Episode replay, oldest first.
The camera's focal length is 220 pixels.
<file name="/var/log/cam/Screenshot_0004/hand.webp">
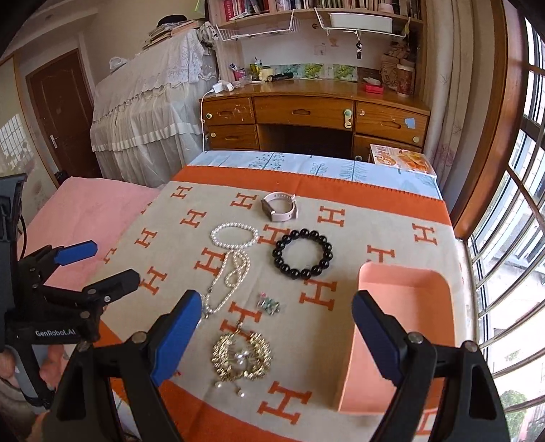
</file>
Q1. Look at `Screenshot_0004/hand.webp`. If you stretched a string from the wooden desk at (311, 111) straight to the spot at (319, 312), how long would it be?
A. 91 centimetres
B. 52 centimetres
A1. A.

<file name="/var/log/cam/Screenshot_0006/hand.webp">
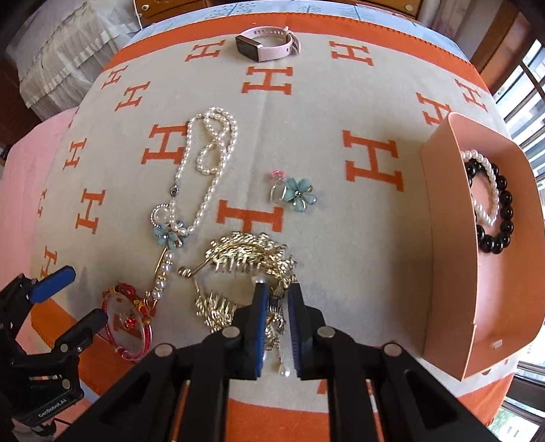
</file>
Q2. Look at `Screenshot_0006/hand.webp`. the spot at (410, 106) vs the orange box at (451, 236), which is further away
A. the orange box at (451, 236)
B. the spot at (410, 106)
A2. B.

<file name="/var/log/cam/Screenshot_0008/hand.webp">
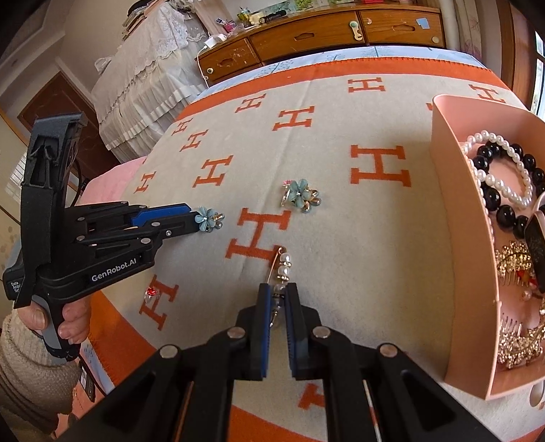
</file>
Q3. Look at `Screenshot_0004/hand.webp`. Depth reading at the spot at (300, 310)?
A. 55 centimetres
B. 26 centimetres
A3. B.

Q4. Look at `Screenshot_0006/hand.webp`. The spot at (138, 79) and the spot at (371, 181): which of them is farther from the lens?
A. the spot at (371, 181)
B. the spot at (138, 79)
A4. B.

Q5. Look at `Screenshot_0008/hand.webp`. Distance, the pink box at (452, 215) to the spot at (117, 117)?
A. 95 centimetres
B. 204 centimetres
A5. B.

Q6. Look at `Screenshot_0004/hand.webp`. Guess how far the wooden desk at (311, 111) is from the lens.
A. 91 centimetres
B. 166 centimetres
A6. A.

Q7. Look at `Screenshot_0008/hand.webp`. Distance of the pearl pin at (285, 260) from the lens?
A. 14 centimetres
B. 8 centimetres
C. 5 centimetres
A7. A.

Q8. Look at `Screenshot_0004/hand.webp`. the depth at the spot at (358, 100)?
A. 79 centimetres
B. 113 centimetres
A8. A.

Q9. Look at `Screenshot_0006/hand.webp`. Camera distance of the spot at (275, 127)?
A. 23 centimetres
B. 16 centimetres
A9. B.

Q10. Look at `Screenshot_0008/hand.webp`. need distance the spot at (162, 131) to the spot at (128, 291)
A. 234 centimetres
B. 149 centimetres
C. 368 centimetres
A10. B.

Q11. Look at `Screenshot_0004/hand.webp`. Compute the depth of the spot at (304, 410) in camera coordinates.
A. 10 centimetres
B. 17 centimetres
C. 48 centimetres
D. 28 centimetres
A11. B.

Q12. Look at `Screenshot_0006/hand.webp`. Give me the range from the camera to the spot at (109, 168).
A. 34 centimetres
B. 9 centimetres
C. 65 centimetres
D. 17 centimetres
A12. D.

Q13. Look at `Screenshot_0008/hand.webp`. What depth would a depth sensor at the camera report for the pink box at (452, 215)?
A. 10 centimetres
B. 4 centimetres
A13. A.

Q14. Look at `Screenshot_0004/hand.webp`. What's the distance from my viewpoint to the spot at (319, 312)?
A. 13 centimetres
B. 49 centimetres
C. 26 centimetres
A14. C.

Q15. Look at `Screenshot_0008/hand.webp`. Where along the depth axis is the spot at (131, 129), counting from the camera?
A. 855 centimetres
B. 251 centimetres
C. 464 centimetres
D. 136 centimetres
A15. D.

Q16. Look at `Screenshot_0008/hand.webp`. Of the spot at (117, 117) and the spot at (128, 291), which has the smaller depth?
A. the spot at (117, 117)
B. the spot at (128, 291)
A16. B.

